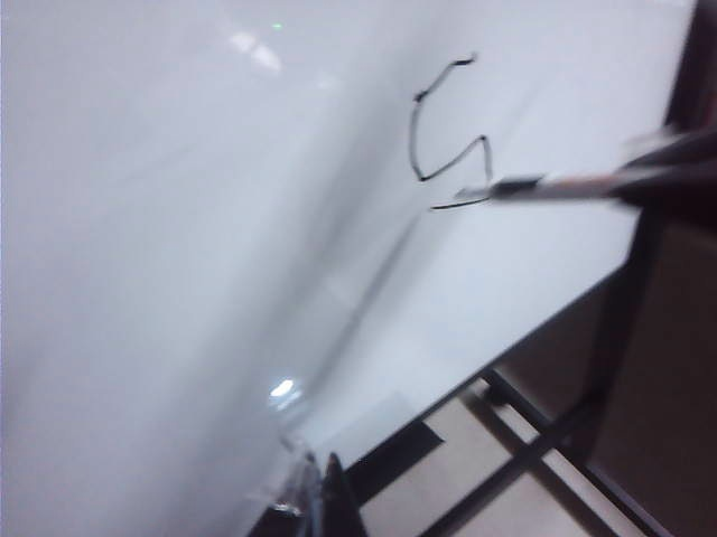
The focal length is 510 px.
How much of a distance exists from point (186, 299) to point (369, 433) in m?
0.262

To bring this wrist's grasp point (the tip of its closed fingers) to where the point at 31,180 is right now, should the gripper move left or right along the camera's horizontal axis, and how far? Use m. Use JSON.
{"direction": "left", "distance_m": 0.122}

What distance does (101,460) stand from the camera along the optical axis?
30.1 centimetres

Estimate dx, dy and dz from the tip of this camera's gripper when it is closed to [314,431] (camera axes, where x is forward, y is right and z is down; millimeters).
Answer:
(320, -35, 94)

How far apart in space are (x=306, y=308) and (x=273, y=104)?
136 mm

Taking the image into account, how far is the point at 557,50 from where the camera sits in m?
0.336

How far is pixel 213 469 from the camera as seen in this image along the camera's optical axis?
367 mm

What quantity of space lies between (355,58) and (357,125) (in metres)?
0.035

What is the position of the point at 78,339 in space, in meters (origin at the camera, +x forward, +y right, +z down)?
(0.249, -0.141, 0.034)

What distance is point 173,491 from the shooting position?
0.354 meters

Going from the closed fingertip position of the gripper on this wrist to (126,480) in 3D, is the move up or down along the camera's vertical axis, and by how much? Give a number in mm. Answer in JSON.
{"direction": "down", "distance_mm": 95}

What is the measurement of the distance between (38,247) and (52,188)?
1.09 inches

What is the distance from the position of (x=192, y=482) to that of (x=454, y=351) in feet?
0.819

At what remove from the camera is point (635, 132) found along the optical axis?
0.454 metres

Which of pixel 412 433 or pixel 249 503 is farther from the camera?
pixel 412 433

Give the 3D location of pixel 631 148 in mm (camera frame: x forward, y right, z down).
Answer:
(465, 239, -111)

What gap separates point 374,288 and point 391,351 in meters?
0.080

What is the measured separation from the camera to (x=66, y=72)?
186mm

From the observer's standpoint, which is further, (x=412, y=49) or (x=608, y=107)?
(x=608, y=107)

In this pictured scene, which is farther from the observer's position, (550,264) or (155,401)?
(550,264)

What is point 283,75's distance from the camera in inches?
9.26

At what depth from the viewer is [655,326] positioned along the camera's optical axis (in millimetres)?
683

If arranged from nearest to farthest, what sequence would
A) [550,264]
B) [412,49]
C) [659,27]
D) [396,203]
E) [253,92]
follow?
1. [253,92]
2. [412,49]
3. [396,203]
4. [659,27]
5. [550,264]

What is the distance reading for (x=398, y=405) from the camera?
0.476 metres

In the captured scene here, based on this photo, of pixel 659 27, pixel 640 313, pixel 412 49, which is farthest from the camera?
pixel 640 313

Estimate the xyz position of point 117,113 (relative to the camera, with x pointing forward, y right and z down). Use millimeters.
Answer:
(203, -100, -62)

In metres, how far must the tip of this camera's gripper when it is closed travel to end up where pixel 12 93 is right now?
0.176
